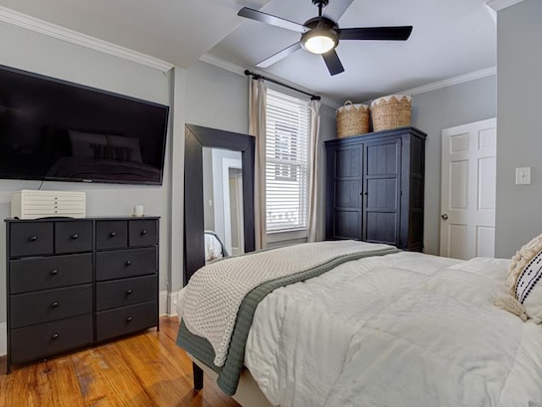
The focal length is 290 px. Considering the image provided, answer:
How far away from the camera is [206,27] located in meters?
2.21

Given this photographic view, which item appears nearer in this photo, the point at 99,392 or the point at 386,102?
the point at 99,392

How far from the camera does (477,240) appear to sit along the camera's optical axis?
3.38 metres

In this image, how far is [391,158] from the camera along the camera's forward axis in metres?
3.68

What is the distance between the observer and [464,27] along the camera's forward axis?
259 cm

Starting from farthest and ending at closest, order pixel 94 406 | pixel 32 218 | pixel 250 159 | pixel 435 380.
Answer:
pixel 250 159 → pixel 32 218 → pixel 94 406 → pixel 435 380

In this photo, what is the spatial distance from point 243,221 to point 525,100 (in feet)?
8.58

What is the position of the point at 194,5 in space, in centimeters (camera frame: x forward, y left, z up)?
(196, 52, 134)

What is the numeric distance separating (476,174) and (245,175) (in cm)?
266

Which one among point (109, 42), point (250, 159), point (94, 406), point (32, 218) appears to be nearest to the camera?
point (94, 406)

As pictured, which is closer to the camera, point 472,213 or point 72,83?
point 72,83

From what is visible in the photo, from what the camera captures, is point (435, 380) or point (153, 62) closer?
point (435, 380)

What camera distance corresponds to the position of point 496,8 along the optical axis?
2.21 m

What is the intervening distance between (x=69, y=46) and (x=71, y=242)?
5.14ft

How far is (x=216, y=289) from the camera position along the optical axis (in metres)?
1.34

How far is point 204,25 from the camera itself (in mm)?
2179

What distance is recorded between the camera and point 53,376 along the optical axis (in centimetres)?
178

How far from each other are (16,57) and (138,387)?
244 cm

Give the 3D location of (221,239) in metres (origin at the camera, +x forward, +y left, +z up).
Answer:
(3.12, 0.54, -0.39)

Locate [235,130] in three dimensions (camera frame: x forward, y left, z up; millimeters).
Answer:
(3334, 417, 838)

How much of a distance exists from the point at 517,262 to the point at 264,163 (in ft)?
8.67

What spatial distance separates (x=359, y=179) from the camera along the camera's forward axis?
4006 mm

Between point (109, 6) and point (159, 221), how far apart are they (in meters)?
1.64
